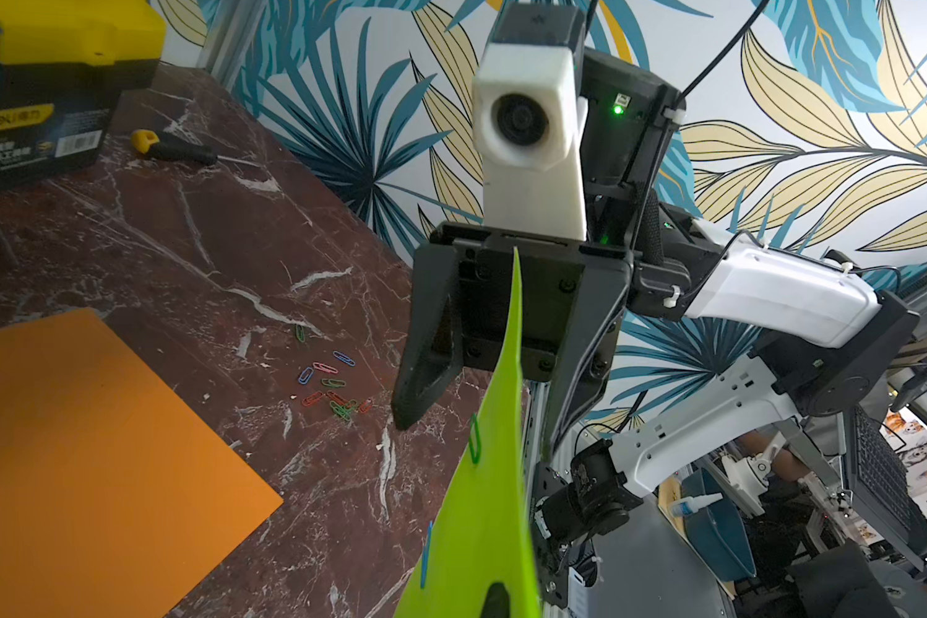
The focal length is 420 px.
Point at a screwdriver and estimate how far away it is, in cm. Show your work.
Pixel: (172, 147)
Opposite edges: (131, 140), (248, 161)
Span in pixels = √((248 - 131)² + (161 - 140)²) = 119 px
Actual span ≈ 14.3 cm
Distance = focal length · actual span / span in pixels = 420 · 14.3 / 119 = 50.5 cm
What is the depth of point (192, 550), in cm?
29.2
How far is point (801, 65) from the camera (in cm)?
56.0
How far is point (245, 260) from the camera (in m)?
0.478
